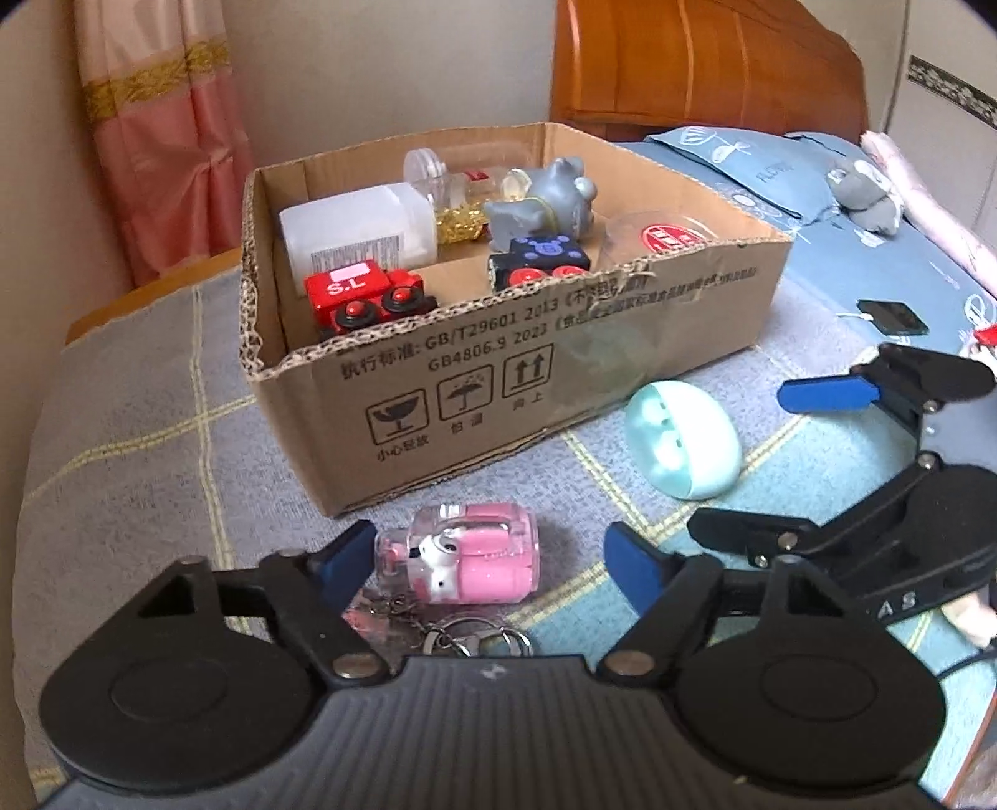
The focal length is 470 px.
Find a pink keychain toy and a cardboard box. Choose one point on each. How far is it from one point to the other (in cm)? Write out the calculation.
Pink keychain toy: pixel (465, 558), depth ≈ 12.9 cm
Cardboard box: pixel (530, 374), depth ≈ 16.4 cm
Difference across the image ≈ 5.9 cm
Depth difference = 16.4 - 12.9 = 3.5 cm
Total distance = √(difference across the image² + depth difference²) = √(5.9² + 3.5²) = 6.9 cm
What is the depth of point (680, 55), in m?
0.81
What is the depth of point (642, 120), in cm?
88.8
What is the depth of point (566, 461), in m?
0.19
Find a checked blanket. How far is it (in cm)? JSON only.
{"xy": [156, 437], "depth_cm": 18.9}
